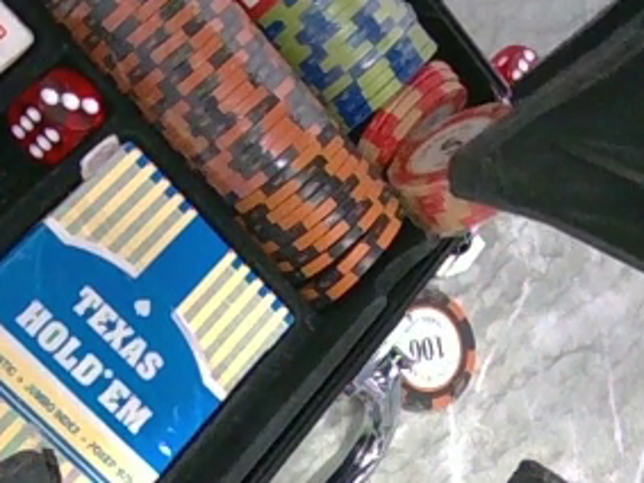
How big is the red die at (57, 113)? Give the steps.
Physical size ≈ 2.3 cm
Edge pixels: (24, 147), (89, 82)
Size in pixels = √((89 - 24)² + (147 - 82)²) = 92 px
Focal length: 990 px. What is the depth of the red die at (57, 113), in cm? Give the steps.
Distance from the camera = focal length × physical size / size in pixels = 990 × 2.3 / 92 = 24.8 cm
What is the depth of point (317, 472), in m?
0.30
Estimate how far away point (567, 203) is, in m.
0.23
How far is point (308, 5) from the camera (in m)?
0.27
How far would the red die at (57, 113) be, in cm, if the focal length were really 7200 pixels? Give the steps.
Distance from the camera = focal length × physical size / size in pixels = 7200 × 2.3 / 92 = 180.0 cm
